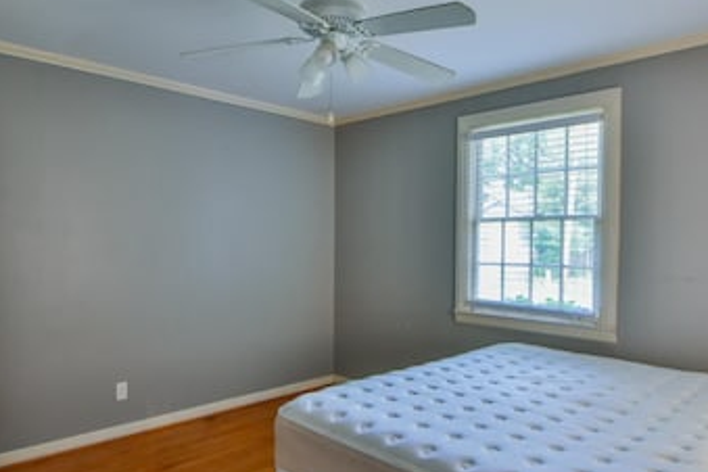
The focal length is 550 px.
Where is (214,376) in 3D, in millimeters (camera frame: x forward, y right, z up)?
(4219, -1109, -1127)

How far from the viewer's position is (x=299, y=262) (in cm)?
485

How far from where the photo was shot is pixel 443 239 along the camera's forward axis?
430cm

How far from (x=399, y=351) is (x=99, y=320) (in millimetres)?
2352

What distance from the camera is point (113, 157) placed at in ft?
12.1

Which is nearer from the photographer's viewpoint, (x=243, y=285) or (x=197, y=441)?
(x=197, y=441)

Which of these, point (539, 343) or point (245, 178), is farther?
point (245, 178)

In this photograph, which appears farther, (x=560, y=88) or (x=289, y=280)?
(x=289, y=280)

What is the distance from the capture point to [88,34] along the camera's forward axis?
3.12 m

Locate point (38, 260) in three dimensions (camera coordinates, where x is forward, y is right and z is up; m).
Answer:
(3.37, -1.97, -0.16)

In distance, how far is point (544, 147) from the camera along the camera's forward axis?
376 cm

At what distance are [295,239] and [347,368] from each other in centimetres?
130

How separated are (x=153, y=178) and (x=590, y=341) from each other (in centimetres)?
315

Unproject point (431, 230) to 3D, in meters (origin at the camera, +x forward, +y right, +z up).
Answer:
(4.39, 0.61, 0.02)

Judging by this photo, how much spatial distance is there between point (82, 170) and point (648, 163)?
138 inches

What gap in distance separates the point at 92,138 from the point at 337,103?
75.3 inches

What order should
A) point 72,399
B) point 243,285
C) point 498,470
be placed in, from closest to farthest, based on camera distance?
point 498,470 < point 72,399 < point 243,285

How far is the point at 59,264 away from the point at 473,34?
112 inches

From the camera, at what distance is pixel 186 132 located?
408cm

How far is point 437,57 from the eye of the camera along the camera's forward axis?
3.45 metres

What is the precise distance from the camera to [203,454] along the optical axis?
134 inches

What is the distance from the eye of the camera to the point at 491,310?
3.98 metres

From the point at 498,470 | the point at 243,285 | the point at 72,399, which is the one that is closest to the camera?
the point at 498,470
